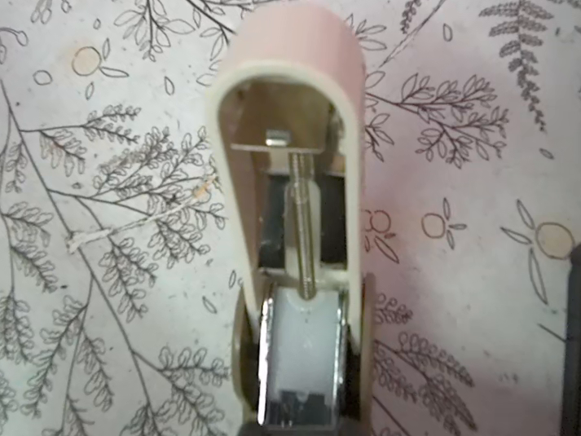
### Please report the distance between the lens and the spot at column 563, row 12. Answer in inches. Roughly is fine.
Roughly 6 in from the viewpoint.

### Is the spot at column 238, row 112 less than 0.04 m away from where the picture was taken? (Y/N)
N

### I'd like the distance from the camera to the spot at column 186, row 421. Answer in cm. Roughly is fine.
The spot at column 186, row 421 sits about 13 cm away.

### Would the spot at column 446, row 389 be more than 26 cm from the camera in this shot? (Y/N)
N

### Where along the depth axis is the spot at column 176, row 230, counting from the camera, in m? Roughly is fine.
Its depth is about 0.14 m.

